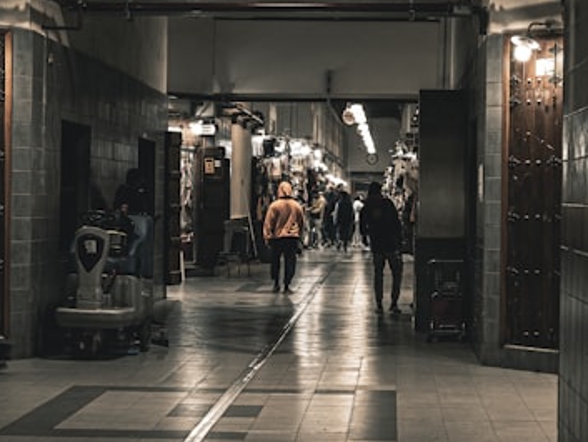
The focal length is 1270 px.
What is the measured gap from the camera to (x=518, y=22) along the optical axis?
39.1 feet

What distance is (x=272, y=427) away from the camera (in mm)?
8947

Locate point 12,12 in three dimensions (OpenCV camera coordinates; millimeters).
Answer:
(-2789, -2070, 12845)

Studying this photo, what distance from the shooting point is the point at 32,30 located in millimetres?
12863

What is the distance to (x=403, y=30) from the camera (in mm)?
20903

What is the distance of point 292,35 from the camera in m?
21.1

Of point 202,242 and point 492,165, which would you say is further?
point 202,242

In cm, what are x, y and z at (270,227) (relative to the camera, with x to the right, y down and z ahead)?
(-37, 11, 2046)

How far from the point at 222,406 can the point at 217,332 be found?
522 centimetres

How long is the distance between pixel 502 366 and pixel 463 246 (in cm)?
250

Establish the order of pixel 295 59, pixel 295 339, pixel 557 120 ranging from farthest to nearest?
pixel 295 59, pixel 295 339, pixel 557 120

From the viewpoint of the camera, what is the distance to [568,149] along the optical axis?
661 centimetres

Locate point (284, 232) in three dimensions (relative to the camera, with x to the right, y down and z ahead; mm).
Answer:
(-152, 188, 20394)

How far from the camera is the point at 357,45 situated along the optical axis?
21.0 metres

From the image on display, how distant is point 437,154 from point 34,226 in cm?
451

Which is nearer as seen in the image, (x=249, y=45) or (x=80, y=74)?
(x=80, y=74)

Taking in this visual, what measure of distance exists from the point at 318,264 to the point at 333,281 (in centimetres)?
584

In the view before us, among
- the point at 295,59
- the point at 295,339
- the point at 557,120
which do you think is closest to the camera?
the point at 557,120

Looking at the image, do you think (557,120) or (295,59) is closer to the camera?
(557,120)

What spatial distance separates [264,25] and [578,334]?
50.6 feet

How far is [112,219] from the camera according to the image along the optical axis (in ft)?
44.1

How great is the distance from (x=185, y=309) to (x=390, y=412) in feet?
29.5

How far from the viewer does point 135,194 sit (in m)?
14.9
